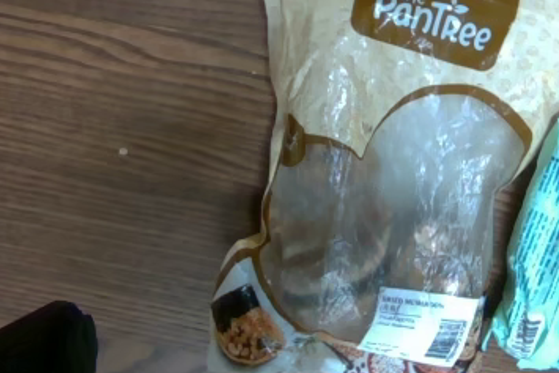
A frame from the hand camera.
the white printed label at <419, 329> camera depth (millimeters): 230
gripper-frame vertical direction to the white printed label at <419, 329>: down
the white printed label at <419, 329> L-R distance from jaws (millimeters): right by 38
